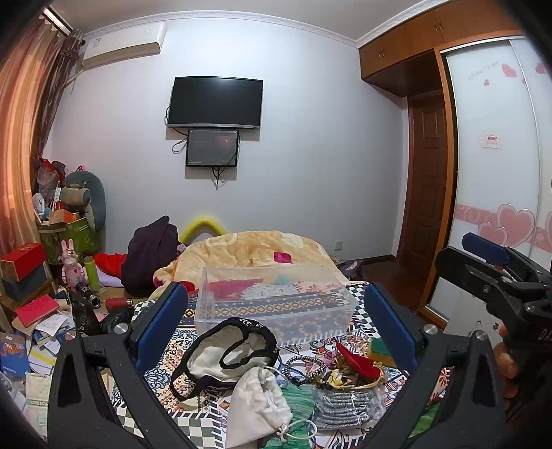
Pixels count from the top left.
<question>Does the black-trimmed white hat @ (224,352) or the dark garment @ (148,256) sit farther from the camera?
A: the black-trimmed white hat B: the dark garment</question>
<answer>B</answer>
<question>Judge whether the folded yellow blanket @ (255,250) lies more than 1200 mm away from the camera.
A: No B: Yes</question>
<answer>A</answer>
<question>When you look at this photo, can you tell me which of the two, the surface at (348,394) or the surface at (357,85), is positioned farther away from the camera that took it?
A: the surface at (357,85) B: the surface at (348,394)</question>
<answer>A</answer>
